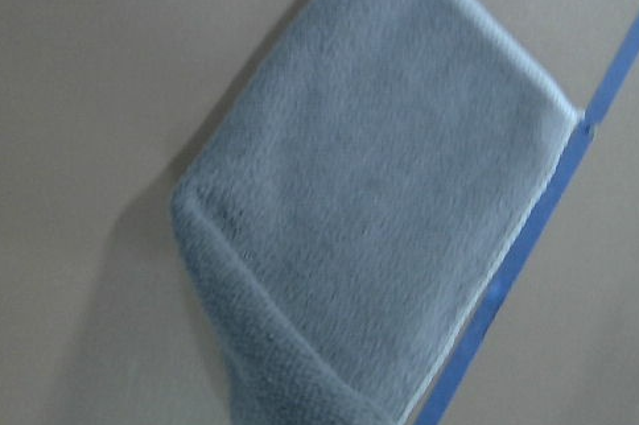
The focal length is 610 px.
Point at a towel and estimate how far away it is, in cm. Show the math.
Pixel: (350, 210)
Endpoints: (205, 147), (497, 266)
Span in the image = sqrt((497 - 205)^2 + (266 - 147)^2) = 315 px
Physical span ≈ 13.1 cm
Distance from the camera = focal length * physical span / span in the image = 610 * 13.1 / 315 = 25.4 cm
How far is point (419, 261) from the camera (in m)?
0.246
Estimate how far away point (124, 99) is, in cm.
21.6
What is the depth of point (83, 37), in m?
0.211
